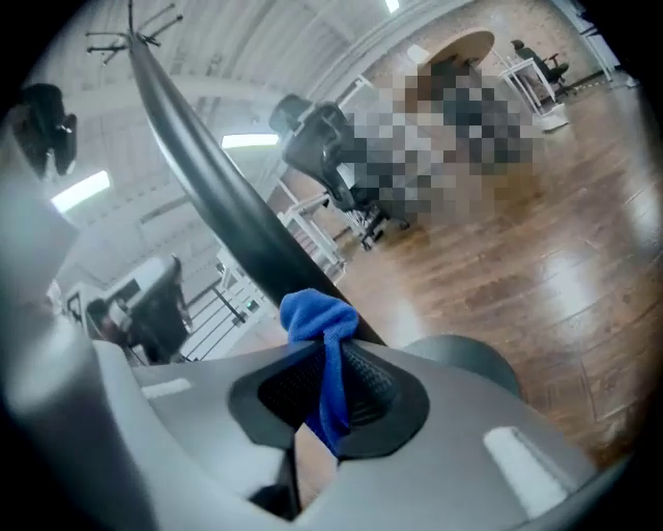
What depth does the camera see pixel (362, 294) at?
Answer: Roughly 0.74 meters from the viewpoint.
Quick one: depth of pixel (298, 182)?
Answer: 3.73 meters.
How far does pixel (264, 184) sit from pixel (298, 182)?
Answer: Just about 1.10 meters.
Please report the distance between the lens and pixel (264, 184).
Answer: 3.97 meters or so.
